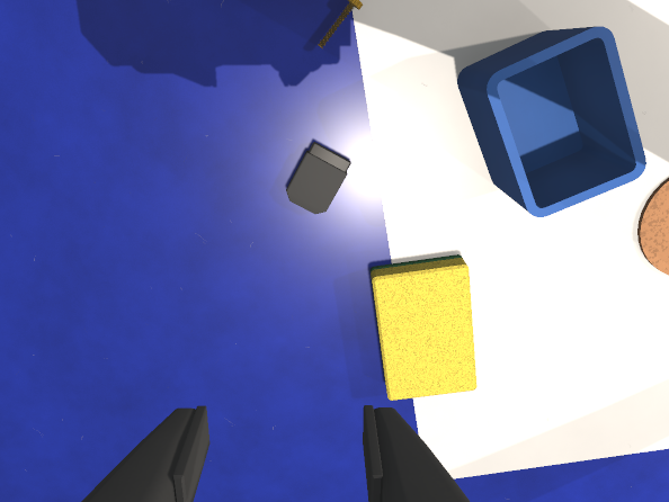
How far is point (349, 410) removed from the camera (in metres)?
0.486

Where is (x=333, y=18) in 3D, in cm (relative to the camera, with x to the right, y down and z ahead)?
(0.0, -15.9, 37.5)

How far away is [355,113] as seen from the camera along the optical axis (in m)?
0.397

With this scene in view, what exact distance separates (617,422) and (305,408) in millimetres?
276

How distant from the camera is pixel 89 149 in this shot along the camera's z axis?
0.403 metres

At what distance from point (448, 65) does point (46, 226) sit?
1.071 ft

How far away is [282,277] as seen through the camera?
1.447ft

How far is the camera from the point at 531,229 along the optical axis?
1.410 feet

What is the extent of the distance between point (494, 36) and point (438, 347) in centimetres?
23.2

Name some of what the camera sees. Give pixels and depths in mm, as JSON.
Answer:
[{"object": "bin", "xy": [554, 118], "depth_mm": 398}, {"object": "sponge", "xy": [425, 326], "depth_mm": 431}, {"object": "bolt", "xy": [341, 17], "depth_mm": 367}, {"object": "plug", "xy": [318, 179], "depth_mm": 403}]

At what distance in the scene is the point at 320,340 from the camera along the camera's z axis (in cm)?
46.1

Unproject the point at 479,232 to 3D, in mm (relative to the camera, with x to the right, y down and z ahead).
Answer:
(112, -14, 430)

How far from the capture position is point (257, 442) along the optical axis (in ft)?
1.630

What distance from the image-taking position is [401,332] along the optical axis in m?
0.432
